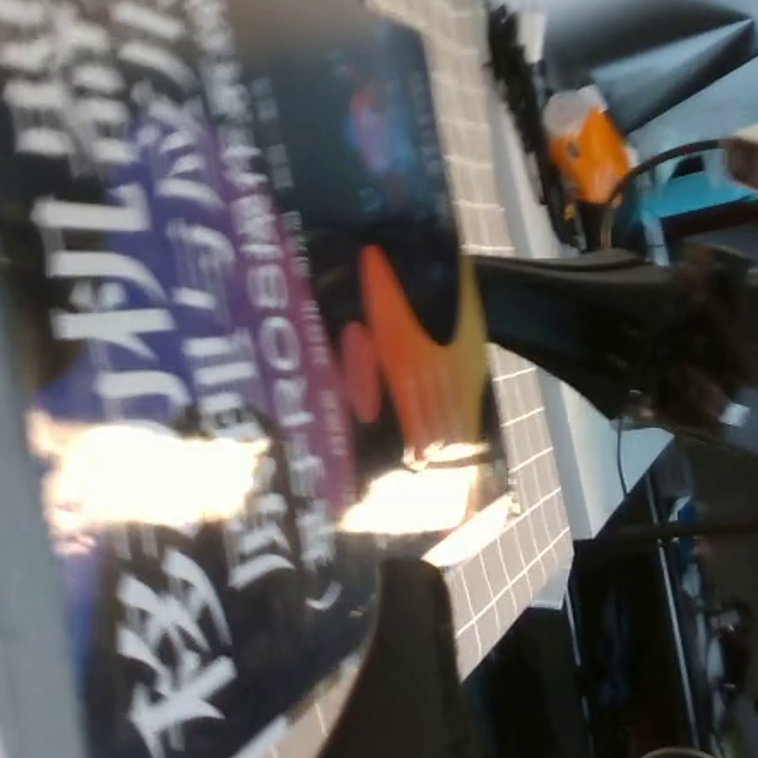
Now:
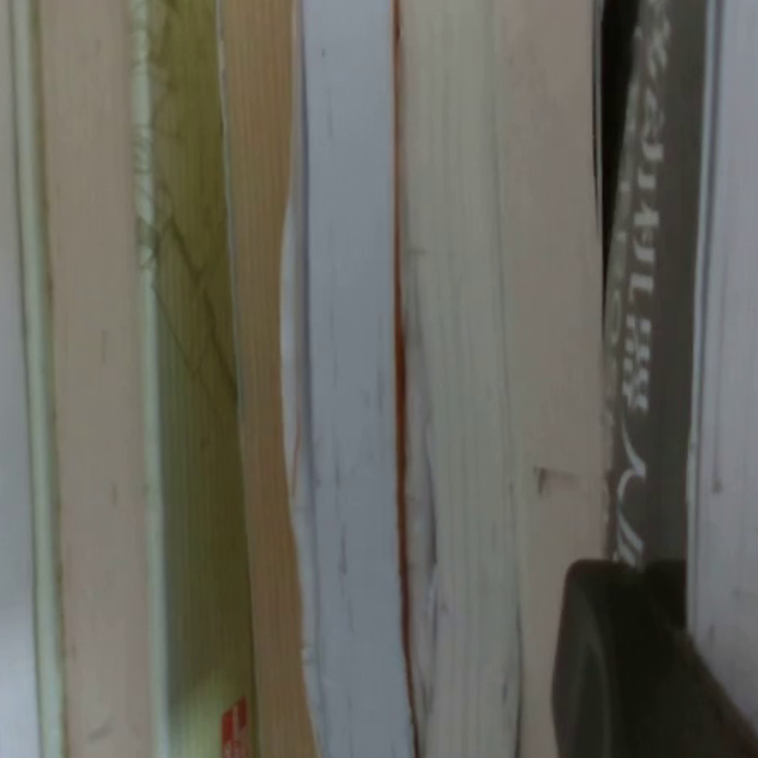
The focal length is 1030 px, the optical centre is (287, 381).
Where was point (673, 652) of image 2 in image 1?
on the gripper
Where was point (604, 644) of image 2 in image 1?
on the gripper
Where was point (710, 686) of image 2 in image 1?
on the gripper
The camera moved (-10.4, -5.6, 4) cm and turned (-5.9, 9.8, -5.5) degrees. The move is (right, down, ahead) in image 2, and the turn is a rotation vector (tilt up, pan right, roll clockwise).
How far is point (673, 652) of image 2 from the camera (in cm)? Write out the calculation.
Same point in image 1: it moves with the camera, so can't triangulate
Depth by eye ~ 8.9 cm
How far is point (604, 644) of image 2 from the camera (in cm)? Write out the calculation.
Same point in image 1: it moves with the camera, so can't triangulate
Depth by eye ~ 9.2 cm
